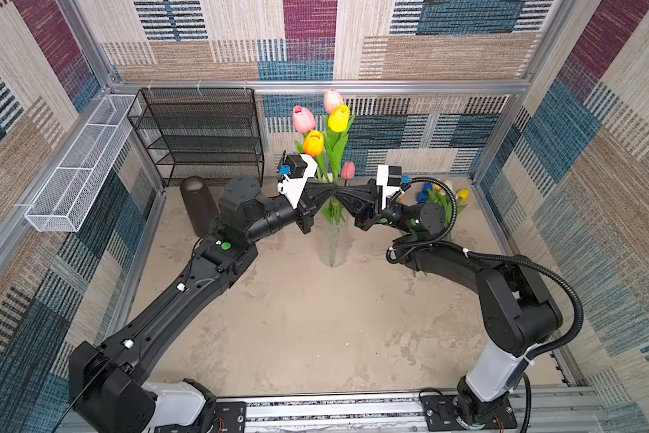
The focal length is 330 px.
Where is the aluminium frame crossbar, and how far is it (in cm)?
(517, 87), 99.2 cm
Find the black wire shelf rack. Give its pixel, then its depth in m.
(211, 135), 1.130 m
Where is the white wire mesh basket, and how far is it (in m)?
(61, 202), 0.714 m
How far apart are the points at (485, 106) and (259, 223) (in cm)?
89.9
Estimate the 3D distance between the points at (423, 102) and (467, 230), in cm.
44.1
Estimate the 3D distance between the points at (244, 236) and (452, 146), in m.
0.951
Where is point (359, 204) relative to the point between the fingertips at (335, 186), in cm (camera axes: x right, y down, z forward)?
5.5, 3.4, 5.4
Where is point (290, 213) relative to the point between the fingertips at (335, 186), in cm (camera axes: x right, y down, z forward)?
-8.6, 5.2, -5.7
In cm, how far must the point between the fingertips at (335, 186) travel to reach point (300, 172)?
12.5
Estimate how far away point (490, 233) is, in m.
1.092
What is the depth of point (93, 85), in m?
0.905
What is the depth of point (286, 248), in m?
1.054
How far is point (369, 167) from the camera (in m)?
1.267
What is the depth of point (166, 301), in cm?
46.4
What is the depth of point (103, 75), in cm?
91.6
